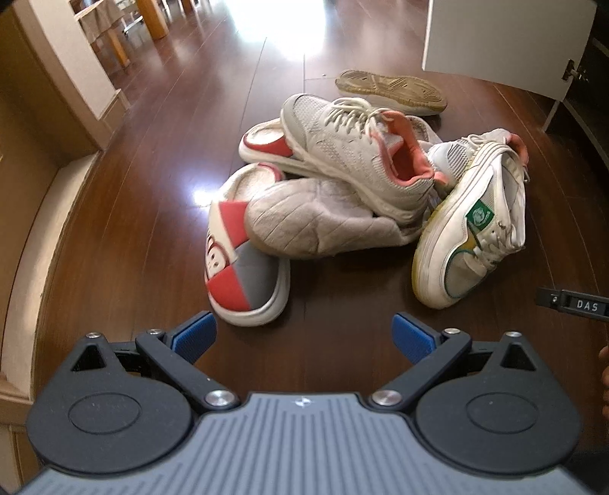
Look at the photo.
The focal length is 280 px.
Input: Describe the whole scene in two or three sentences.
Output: A jumbled pile of sneakers and slippers lies on a glossy dark brown wood floor. An open white door of a dark-interior cabinet is at the upper right, and a doorway is on the left. A grey and black gripper with two jaws reaches in from the bottom of the view.
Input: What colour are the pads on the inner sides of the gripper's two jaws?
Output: The pads on the gripper's jaws are blue.
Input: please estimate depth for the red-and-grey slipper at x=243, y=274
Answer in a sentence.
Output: The camera is 34.3 centimetres from the red-and-grey slipper at x=243, y=274.
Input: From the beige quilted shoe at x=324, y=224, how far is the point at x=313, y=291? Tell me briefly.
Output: Best guess: 12.4 centimetres.
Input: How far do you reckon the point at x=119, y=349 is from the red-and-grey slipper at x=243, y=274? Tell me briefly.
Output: approx 26.1 centimetres
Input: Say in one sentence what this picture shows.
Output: The picture shows a heap of mixed shoes and slippers on a shiny wooden floor, seen from above a robotic gripper.
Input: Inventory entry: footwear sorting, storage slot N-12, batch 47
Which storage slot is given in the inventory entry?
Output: Slot N-12
